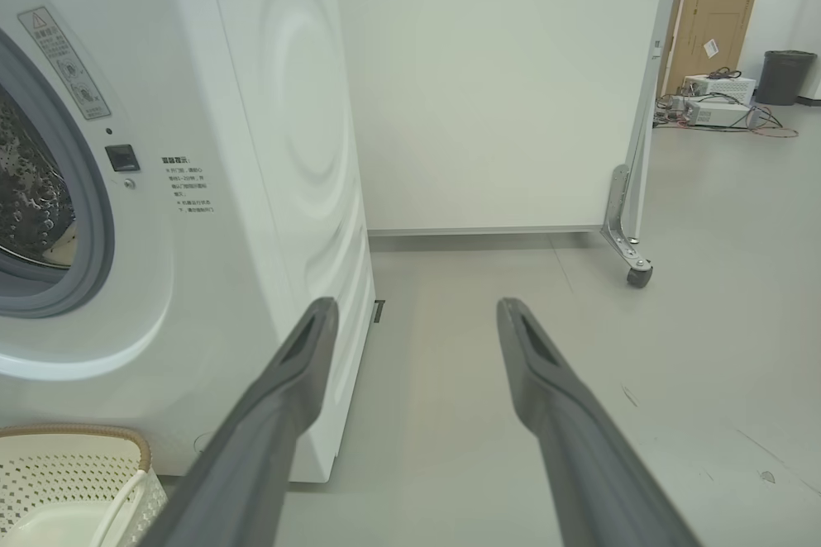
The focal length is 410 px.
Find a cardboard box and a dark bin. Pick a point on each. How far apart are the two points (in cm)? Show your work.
Cardboard box: at (707, 30), depth ~ 231.5 cm
Dark bin: at (786, 75), depth ~ 218.8 cm
Offset in the image plane ~ 49.6 cm
Depth offset = 231.5 - 218.8 = 12.7 cm
Straight-line distance = sqrt(offset in the image plane**2 + depth offset**2) = sqrt(49.6**2 + 12.7**2) = 51.2 cm
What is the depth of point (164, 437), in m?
0.520
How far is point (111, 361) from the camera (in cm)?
45.5
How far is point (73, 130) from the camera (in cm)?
31.8
